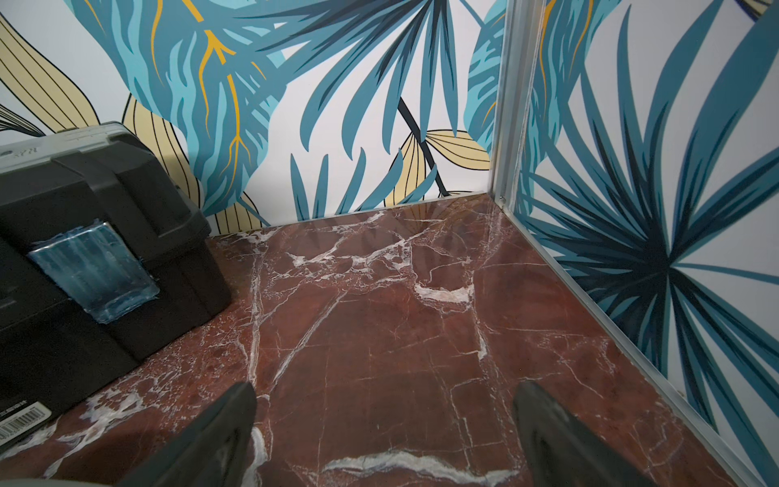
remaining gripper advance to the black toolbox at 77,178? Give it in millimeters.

Estimated 136 millimeters.

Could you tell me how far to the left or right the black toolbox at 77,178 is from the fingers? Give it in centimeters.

Maybe 23.0 centimeters to the left.

